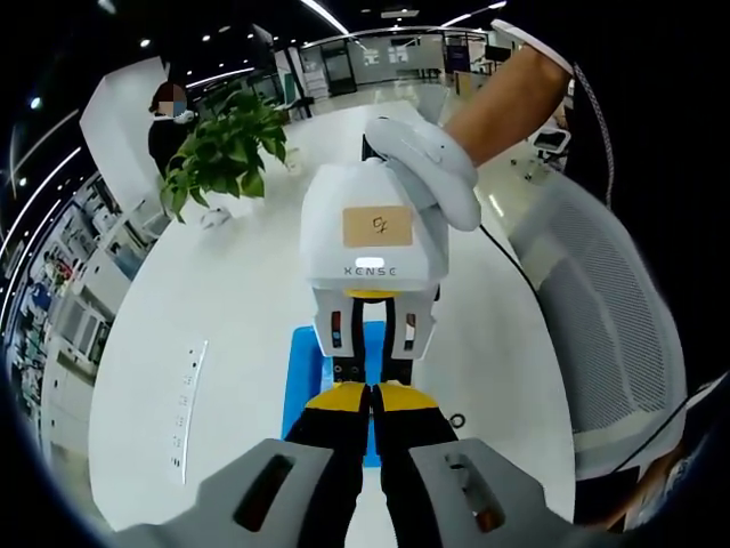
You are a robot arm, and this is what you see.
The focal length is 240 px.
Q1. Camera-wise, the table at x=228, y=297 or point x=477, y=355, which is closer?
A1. Point x=477, y=355 is the nearer one.

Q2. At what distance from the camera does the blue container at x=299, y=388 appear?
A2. 264mm.

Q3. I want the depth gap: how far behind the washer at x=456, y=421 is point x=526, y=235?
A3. My estimate is 133mm.

